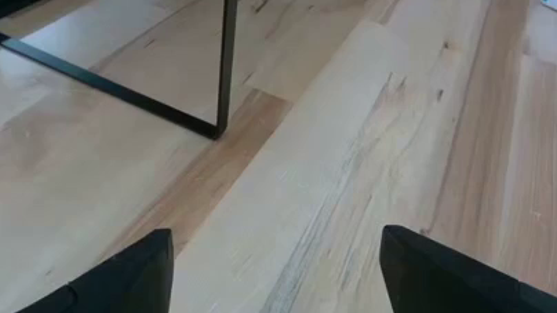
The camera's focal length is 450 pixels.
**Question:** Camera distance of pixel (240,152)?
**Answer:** About 25.4 cm

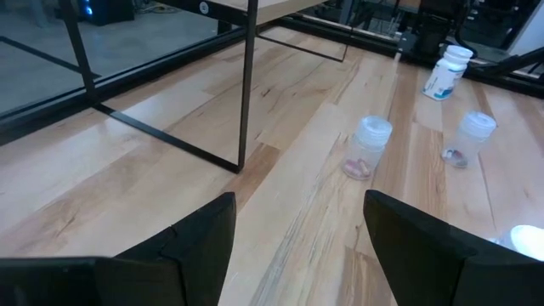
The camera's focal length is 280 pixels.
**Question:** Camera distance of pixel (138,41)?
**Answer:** About 266.5 cm

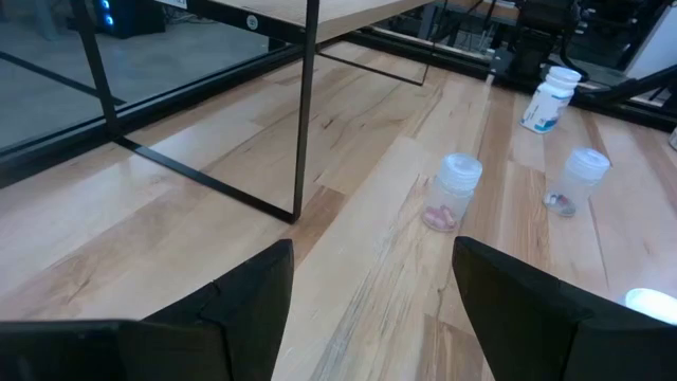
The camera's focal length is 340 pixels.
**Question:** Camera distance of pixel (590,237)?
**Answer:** About 32.0 cm

